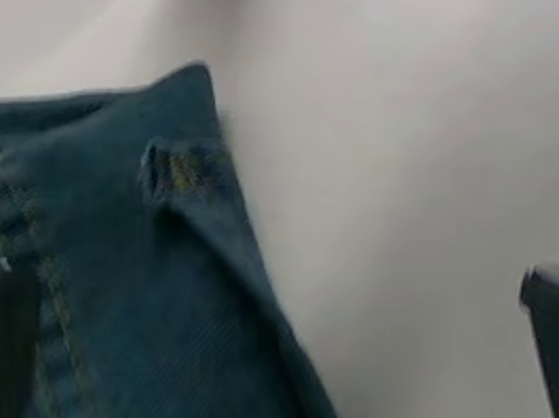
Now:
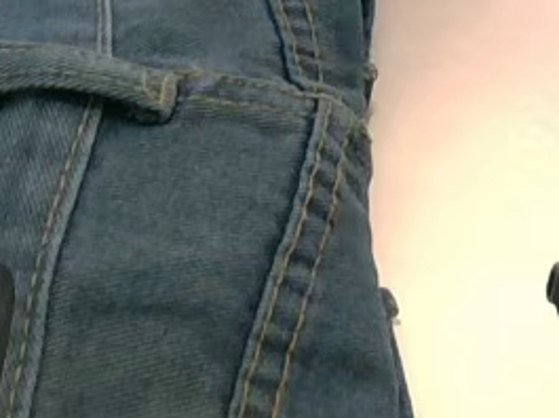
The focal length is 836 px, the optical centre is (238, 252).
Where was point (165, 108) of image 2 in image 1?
moved
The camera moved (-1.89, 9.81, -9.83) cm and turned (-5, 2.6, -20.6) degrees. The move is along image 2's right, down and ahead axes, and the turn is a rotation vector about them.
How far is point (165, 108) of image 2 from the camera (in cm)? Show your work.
In image 1: it moved, so can't triangulate
Estimated depth ≈ 16.0 cm
